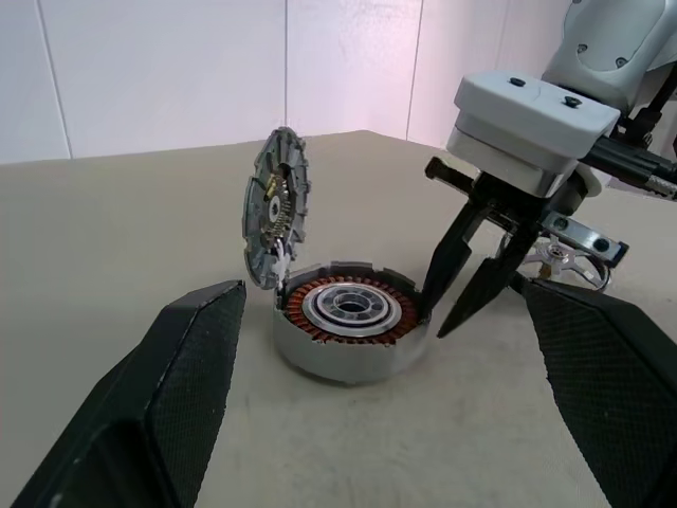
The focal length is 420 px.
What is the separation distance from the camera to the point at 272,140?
0.603 ft

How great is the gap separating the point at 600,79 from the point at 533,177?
0.066 metres

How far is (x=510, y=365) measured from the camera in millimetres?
240

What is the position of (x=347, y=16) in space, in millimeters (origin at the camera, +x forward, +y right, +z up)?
(784, 11, 460)

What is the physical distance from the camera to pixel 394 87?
2.867 feet

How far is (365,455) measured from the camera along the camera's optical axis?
178mm

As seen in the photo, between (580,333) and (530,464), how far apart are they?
13.0 centimetres

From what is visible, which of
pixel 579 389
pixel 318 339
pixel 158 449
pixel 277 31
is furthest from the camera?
pixel 277 31

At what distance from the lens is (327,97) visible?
816 millimetres

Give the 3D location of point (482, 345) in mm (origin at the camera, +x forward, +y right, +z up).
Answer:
(254, 86, -53)

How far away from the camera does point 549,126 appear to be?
0.149 m

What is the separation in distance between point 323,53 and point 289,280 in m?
0.669

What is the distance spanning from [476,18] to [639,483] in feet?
3.385

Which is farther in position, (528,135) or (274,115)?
(274,115)

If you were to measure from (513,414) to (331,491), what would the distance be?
0.100 metres

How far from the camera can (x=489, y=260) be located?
0.228 metres

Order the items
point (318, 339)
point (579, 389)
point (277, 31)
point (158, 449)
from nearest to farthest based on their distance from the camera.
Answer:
point (158, 449) → point (579, 389) → point (318, 339) → point (277, 31)

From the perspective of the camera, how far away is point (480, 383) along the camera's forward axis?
22.4 cm

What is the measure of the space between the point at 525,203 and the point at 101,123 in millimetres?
573

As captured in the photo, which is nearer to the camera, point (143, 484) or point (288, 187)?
point (143, 484)

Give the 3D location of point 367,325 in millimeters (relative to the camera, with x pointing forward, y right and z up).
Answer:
(222, 14, -36)

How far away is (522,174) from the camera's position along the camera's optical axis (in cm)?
16.7
